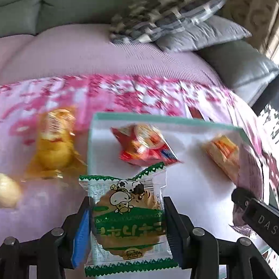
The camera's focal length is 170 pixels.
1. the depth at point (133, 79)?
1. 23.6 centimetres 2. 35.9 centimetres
2.
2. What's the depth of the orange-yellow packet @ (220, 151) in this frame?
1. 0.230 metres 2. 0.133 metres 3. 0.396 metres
1.
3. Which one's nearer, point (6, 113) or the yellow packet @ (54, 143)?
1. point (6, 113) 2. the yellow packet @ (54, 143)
2.
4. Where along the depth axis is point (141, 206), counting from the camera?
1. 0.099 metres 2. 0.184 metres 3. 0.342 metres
1.
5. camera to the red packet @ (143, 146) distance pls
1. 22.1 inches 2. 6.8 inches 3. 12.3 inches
2.
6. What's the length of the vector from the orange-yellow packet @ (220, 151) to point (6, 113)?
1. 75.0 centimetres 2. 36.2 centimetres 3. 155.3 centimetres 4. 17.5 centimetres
2.
